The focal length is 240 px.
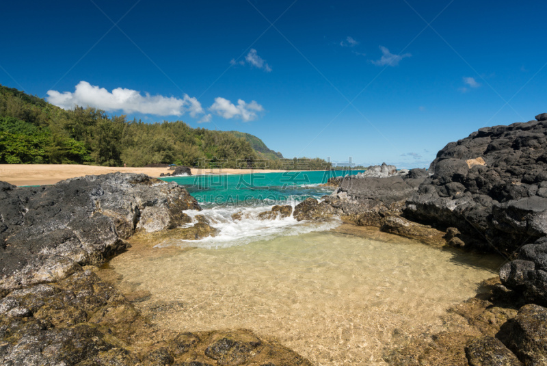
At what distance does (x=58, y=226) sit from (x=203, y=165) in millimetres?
58751

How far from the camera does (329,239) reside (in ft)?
27.2

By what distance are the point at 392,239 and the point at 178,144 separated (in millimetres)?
62449

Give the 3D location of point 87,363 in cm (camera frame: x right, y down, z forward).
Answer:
(-190, 184, 246)

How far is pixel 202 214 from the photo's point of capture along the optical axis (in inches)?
424

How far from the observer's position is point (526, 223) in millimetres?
5375

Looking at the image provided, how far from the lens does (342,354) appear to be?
3051 millimetres

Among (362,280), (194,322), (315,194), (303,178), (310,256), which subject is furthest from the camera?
(303,178)

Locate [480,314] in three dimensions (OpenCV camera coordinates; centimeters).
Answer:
(326, 207, 382)

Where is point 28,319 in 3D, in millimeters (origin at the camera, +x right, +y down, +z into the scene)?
(-3256, 1816, 3219)

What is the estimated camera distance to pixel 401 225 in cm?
886

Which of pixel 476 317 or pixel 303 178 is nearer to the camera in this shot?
pixel 476 317

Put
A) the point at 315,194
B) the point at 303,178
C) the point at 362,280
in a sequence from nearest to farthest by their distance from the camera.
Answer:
the point at 362,280, the point at 315,194, the point at 303,178

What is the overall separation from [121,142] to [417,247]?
163ft

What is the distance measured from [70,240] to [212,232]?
162 inches

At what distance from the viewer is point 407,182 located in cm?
1434

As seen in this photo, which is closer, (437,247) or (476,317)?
(476,317)

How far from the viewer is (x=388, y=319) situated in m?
3.75

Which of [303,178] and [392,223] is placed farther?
[303,178]

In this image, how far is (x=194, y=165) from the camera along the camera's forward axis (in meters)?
60.4

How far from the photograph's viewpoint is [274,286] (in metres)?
4.84

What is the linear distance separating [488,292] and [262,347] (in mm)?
4469

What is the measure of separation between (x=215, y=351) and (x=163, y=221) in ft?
22.1
